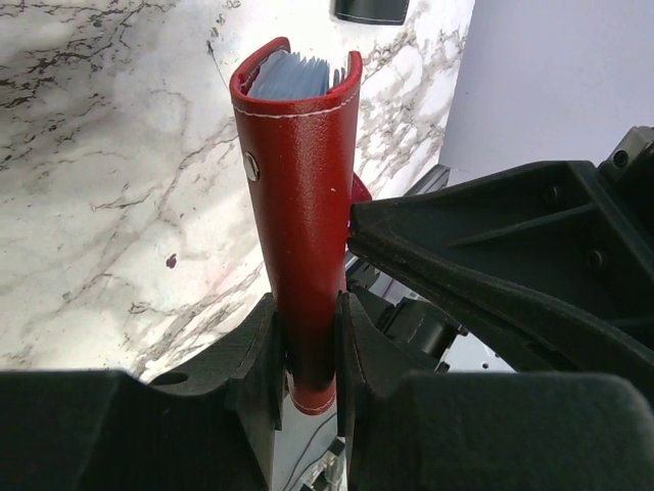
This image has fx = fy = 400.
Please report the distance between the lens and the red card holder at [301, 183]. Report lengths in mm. 87 millimeters
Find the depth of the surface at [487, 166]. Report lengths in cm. 61.0 centimeters
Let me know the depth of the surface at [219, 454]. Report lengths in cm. 6.2 centimeters
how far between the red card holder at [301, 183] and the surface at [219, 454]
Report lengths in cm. 5.4 centimeters
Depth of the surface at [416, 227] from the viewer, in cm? 13.9 centimeters
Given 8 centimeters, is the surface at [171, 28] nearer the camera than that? no
